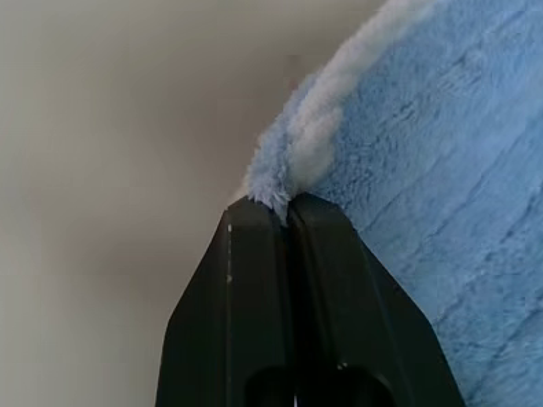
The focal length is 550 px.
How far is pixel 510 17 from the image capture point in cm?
10.4

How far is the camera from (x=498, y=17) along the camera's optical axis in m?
0.103

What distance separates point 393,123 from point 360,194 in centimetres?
1.5

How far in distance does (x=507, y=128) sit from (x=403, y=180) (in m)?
0.022

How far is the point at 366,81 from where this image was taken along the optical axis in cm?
9.8

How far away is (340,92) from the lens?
0.097 metres

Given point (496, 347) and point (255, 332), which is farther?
point (496, 347)

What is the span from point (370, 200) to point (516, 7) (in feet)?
0.151

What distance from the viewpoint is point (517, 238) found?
0.104 meters

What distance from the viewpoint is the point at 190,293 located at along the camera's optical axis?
6.9cm

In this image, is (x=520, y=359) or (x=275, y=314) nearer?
(x=275, y=314)

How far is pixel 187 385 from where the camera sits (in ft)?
0.198

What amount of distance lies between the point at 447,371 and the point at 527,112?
6.2 centimetres

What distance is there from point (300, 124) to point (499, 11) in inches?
1.79

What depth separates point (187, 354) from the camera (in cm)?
6.3

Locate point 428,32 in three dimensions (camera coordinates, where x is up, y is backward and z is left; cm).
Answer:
(3.1, -9.9, -2.8)

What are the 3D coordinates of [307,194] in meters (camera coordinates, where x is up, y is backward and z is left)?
(0.002, -0.090, -0.006)

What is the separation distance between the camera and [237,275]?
0.227ft

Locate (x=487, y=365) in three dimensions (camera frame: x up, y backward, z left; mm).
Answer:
(-28, -100, -37)

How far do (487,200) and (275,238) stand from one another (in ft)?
0.160
